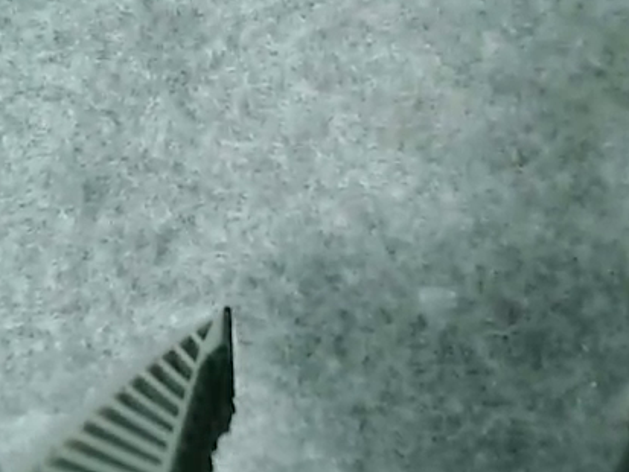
the spot at pixel (26,309) depth from viewpoint: 6 inches.
camera-to-spot at pixel (9,285) distance: 7 inches.
range to the spot at pixel (344,17): 7 inches.
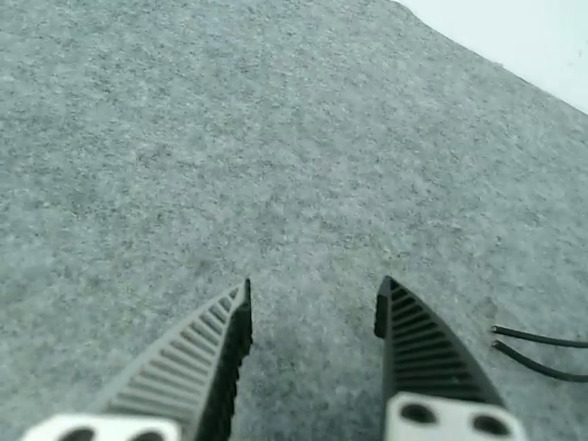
the spot at pixel (336,353) depth from viewpoint: 8 inches.
camera-to-spot at pixel (186,344) distance: 4 inches.
range to the spot at pixel (370,316): 8 inches.
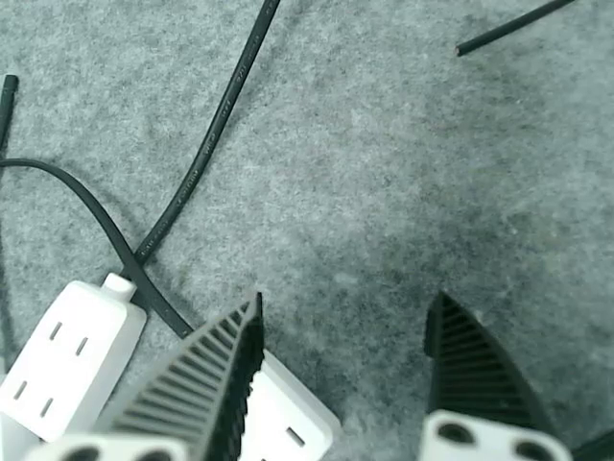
the spot at pixel (543,444) depth from viewpoint: 3 inches.
camera-to-spot at pixel (110,421) distance: 3 inches.
range to the spot at pixel (409,91): 7 inches.
